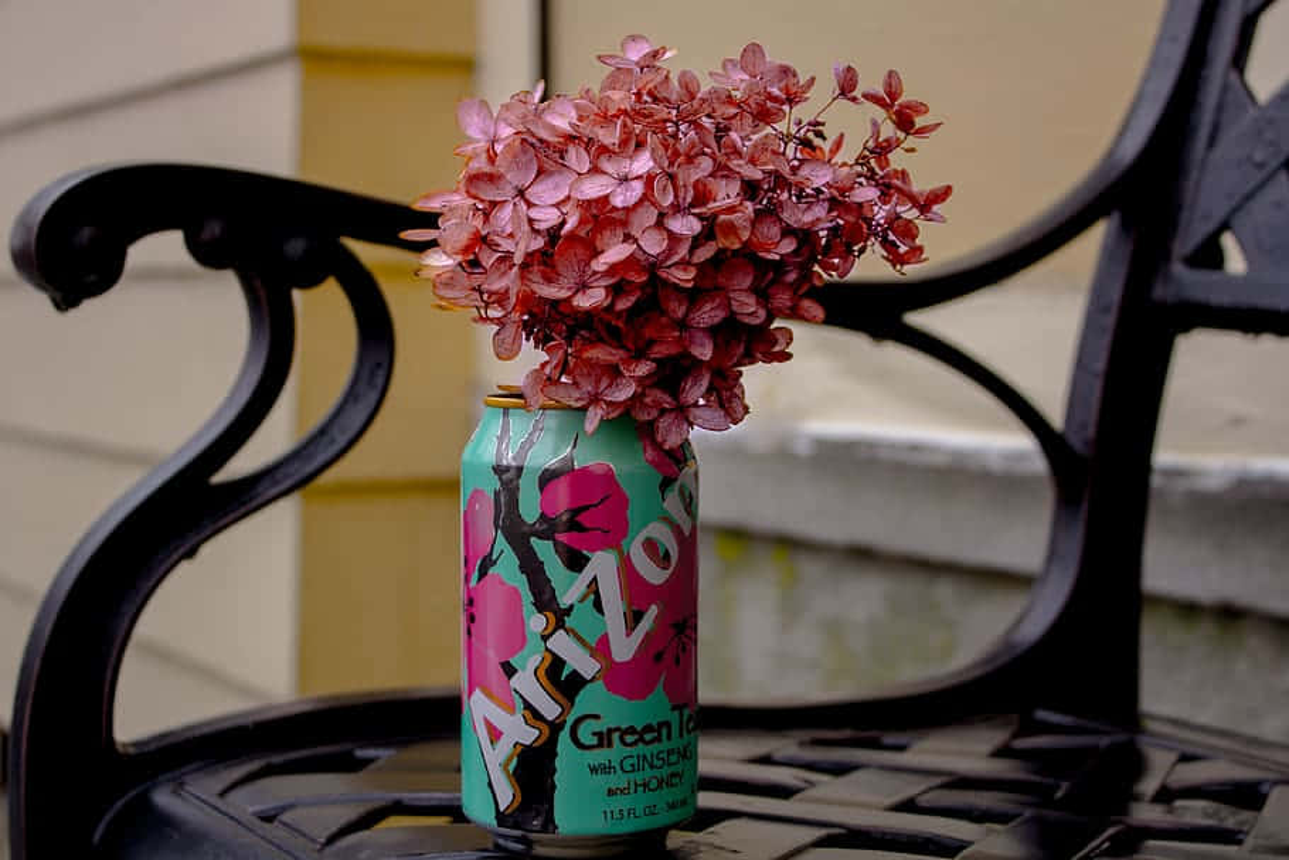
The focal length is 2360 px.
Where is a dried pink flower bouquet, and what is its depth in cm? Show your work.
Position in the image: (667, 227)
Edges: (434, 286), (935, 125)
Apparent span = √((935 - 434)² + (286 - 125)²) = 526 px
Actual span ≈ 14.5 cm
Depth = focal length × actual span / apparent span = 2360 × 14.5 / 526 = 65.1 cm
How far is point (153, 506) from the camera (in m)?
0.79
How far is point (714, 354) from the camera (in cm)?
65.7
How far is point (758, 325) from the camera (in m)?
0.66
